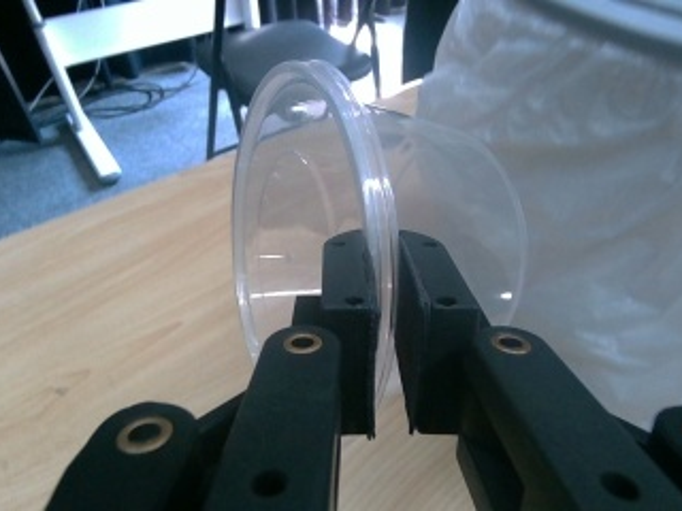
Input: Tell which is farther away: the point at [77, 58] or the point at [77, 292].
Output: It's the point at [77, 58].
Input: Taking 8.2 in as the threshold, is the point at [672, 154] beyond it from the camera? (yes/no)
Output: No.
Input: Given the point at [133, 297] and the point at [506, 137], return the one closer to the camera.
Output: Should be the point at [506, 137].
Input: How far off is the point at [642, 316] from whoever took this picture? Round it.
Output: Maybe 7 in.
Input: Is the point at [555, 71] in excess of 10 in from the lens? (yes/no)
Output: No.
